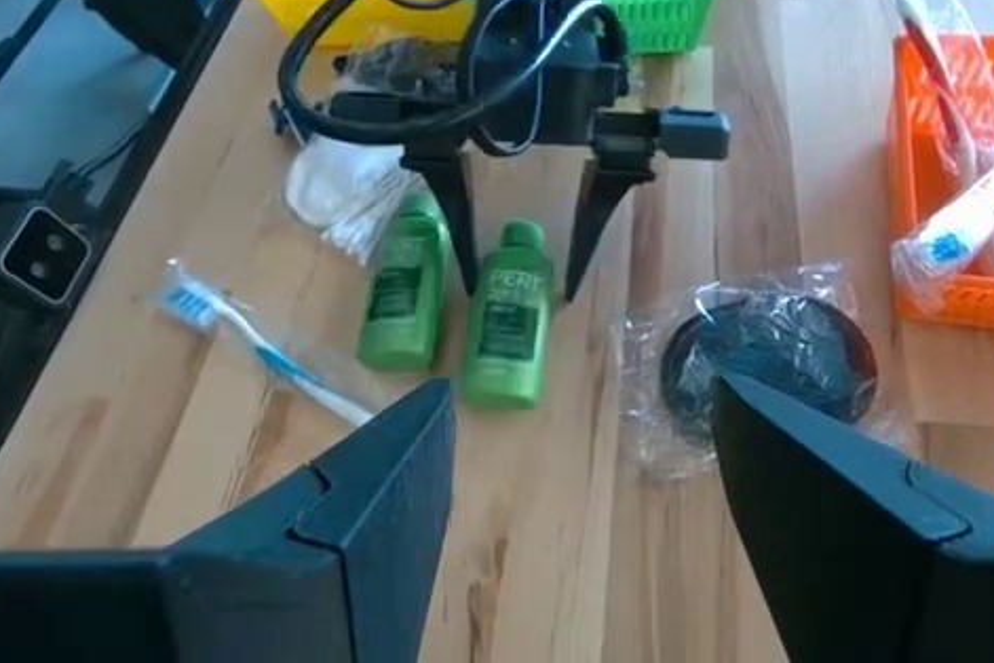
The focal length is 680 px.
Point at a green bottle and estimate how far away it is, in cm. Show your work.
Pixel: (509, 307)
Edges: (472, 312), (549, 319)
Span in pixels = sqrt((549 - 472)**2 + (319 - 312)**2) = 77 px
Physical span ~ 3.8 cm
Depth = focal length * physical span / span in pixels = 680 * 3.8 / 77 = 33.6 cm
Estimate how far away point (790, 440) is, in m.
0.080
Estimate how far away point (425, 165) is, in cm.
31.4
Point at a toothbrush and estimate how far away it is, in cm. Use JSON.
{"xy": [201, 307], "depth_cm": 36.2}
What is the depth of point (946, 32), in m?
0.329
